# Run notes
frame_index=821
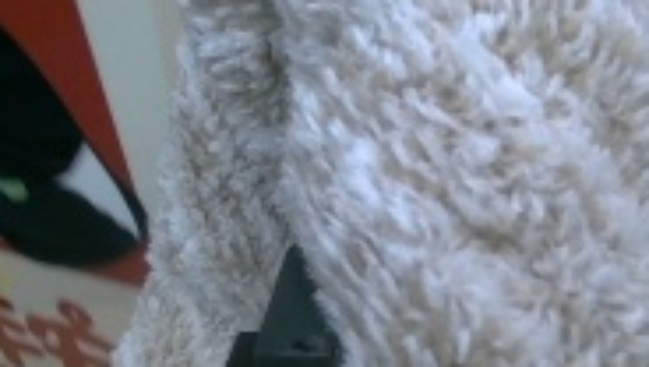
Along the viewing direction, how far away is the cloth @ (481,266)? 7.1 cm from the camera.
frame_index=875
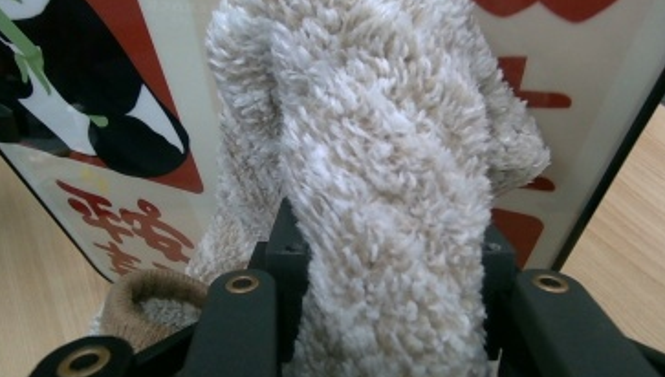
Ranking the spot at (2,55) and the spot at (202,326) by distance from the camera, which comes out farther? The spot at (2,55) is farther.
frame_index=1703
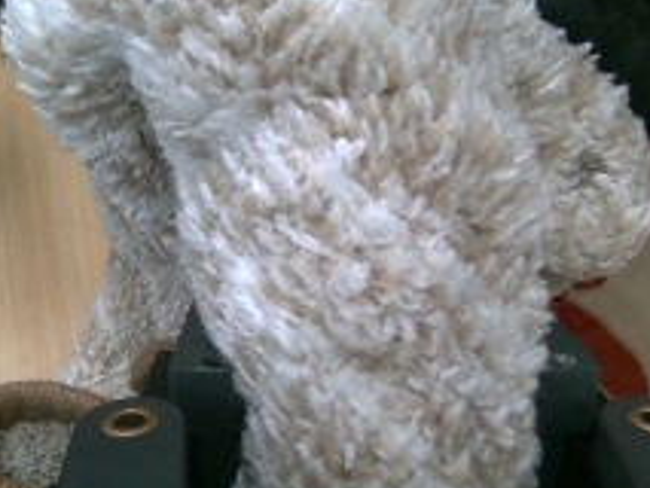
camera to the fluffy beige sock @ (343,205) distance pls Roughly 7.1 cm.
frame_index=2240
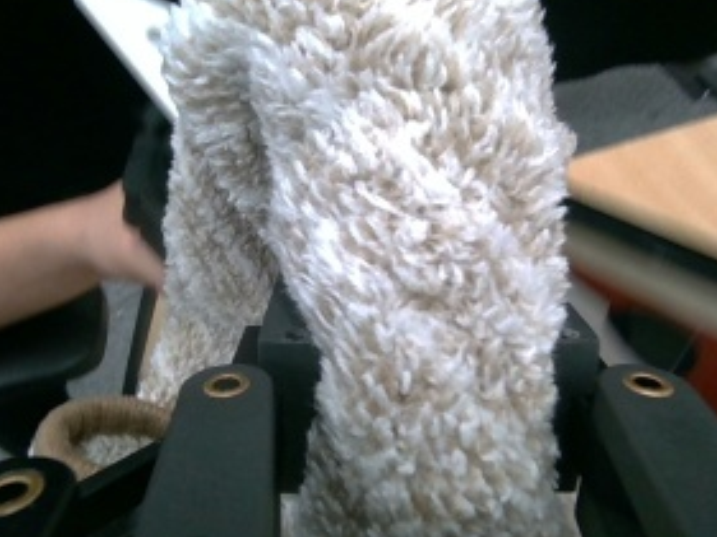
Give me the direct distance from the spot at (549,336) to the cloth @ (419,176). roughly 2.8 cm
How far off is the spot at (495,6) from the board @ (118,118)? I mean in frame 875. I get 15.7 cm.
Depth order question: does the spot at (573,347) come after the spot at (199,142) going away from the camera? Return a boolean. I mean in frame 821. False
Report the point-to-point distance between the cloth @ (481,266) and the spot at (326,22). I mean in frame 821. Somewhere around 3.1 cm.
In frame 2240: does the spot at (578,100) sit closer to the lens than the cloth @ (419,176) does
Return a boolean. False
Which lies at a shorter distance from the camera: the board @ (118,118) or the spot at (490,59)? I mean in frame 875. The spot at (490,59) is in front.
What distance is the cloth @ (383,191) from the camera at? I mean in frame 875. 7.2 cm from the camera.
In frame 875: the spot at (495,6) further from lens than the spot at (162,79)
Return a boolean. False
